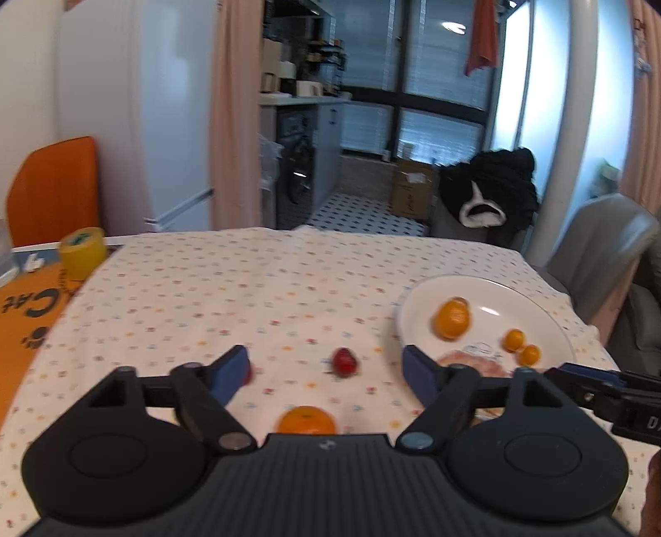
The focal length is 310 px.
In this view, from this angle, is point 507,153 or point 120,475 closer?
point 120,475

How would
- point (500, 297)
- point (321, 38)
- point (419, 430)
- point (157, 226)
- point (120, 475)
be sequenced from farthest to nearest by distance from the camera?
point (321, 38)
point (157, 226)
point (500, 297)
point (419, 430)
point (120, 475)

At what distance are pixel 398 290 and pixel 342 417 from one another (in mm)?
198

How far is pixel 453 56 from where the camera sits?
6.728 feet

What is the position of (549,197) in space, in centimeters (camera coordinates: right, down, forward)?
(92.5, -30.7, 104.7)

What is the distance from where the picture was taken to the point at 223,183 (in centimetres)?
113.0

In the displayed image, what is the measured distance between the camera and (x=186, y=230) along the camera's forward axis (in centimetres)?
101.9

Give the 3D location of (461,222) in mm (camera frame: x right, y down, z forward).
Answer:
(516, -185, 1141)

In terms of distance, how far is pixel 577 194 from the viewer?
0.96m

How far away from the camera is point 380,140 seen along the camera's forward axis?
2658 millimetres

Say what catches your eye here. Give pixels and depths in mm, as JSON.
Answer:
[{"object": "floral-cloth tabletop", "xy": [247, 290], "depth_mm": 360}, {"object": "white round plate", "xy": [488, 290], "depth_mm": 349}]

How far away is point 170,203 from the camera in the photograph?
904 mm

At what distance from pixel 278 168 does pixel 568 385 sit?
154.9cm

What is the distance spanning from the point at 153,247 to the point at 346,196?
250.6 cm

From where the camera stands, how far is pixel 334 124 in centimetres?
232.8

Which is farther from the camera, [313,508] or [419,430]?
[419,430]

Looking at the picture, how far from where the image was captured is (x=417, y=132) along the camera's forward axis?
2529mm

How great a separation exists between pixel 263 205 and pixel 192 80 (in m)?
0.83
